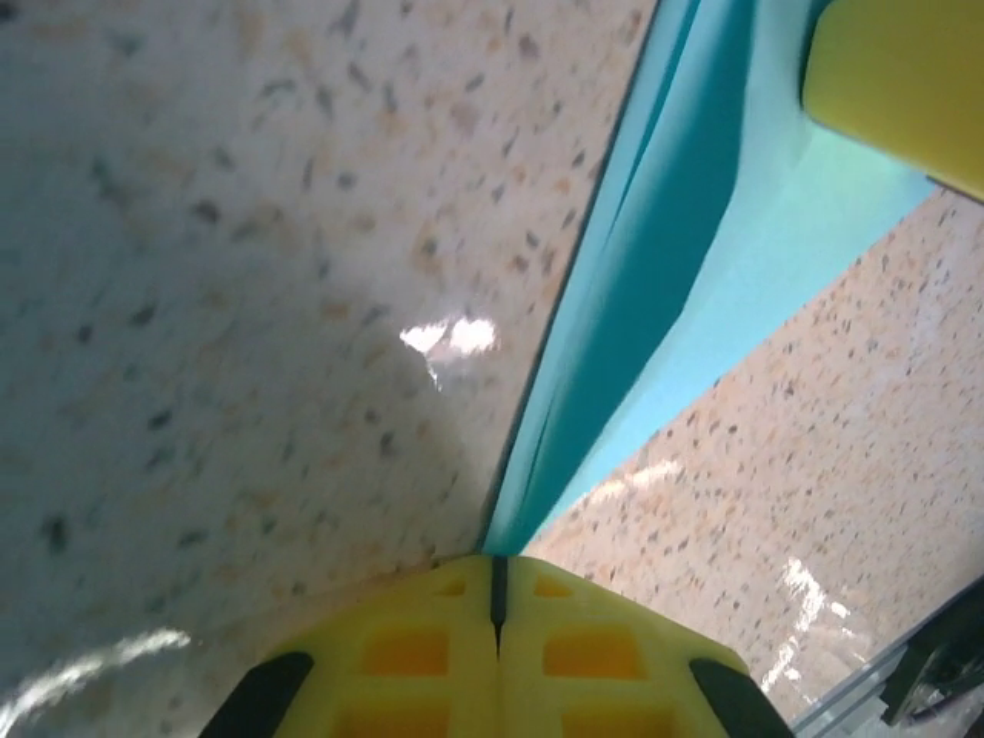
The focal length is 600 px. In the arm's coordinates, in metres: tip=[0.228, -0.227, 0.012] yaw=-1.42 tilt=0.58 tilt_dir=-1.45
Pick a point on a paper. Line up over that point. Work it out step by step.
Paper: pixel (735, 206)
Where the gripper would land: (483, 568)
Offset right in the image: about 0.044 m
Offset up in the image: about 0.053 m
Image right, in the arm's axes = (cos(yaw), sin(yaw)) = (cos(-1.42), sin(-1.42)) = (0.150, -0.989)
Image up, in the arm's axes = (-sin(yaw), cos(yaw)) = (0.989, 0.150)
Move = offset right * image right + offset up * image up = 0.044 * (0.150, -0.989) + 0.053 * (0.989, 0.150) = (0.059, -0.036) m
New position = tip + move = (0.228, -0.227) + (0.059, -0.036) = (0.287, -0.263) m
Distance to move = sqrt(0.059^2 + (-0.036)^2) = 0.069 m
Lined up to begin with (within 0.02 m)? 0.069 >= 0.02, so no
